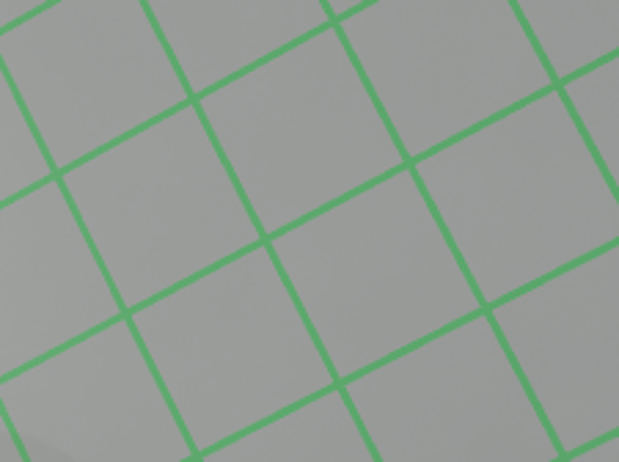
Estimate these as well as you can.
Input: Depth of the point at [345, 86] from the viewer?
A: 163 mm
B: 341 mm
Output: A
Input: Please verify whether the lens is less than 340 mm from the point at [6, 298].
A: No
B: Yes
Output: B
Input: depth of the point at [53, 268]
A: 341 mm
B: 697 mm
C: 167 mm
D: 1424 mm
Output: C
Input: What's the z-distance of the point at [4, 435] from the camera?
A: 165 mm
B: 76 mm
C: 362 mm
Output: A
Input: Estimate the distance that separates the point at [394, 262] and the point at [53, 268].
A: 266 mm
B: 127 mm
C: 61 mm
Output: C
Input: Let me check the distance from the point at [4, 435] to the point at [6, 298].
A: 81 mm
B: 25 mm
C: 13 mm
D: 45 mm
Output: B
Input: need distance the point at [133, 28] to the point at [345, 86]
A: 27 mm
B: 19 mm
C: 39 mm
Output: C
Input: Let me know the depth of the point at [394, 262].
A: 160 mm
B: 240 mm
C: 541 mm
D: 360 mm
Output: A
